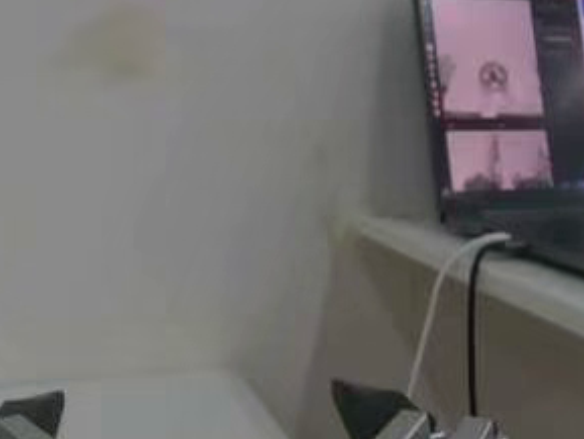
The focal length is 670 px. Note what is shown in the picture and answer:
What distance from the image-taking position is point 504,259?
53.3 cm

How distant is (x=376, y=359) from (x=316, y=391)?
7.9cm

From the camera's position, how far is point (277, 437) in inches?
21.98

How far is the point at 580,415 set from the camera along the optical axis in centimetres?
83.2

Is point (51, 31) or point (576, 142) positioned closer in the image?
point (51, 31)

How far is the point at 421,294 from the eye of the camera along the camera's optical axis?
775mm

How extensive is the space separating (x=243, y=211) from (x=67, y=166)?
0.598ft

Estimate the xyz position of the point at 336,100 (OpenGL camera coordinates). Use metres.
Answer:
(0.041, 0.120, -0.701)

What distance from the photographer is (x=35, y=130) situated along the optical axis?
0.585 m

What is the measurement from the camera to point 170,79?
62.8 centimetres

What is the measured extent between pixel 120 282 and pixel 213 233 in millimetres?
106

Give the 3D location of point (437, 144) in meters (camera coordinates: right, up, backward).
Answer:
(0.130, 0.068, -0.653)

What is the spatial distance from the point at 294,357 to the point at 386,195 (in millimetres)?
201

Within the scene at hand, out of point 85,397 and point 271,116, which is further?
point 271,116

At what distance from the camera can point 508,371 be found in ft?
2.560

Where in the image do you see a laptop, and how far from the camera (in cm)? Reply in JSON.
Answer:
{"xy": [580, 85], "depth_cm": 72.5}

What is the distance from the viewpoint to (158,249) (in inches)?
25.67

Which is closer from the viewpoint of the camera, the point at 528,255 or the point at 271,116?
the point at 528,255
